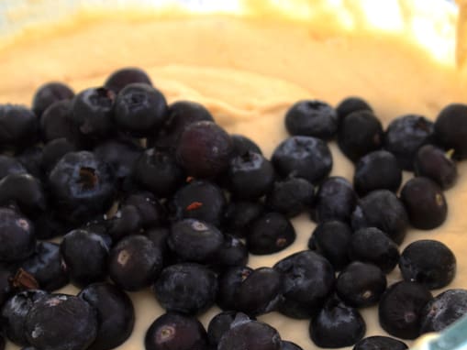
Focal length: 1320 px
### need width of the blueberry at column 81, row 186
1.5 cm

